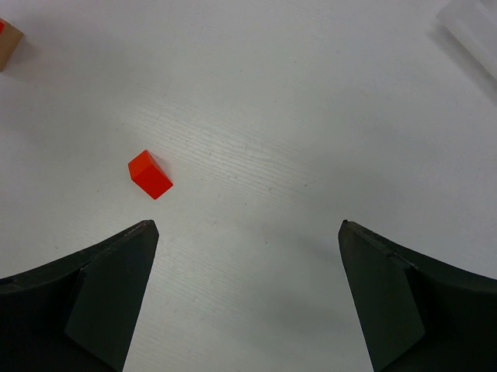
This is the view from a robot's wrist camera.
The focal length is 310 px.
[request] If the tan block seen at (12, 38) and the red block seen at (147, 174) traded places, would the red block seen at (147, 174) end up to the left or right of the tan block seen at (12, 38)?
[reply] Left
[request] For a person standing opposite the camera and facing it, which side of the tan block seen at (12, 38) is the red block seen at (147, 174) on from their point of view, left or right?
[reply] Left
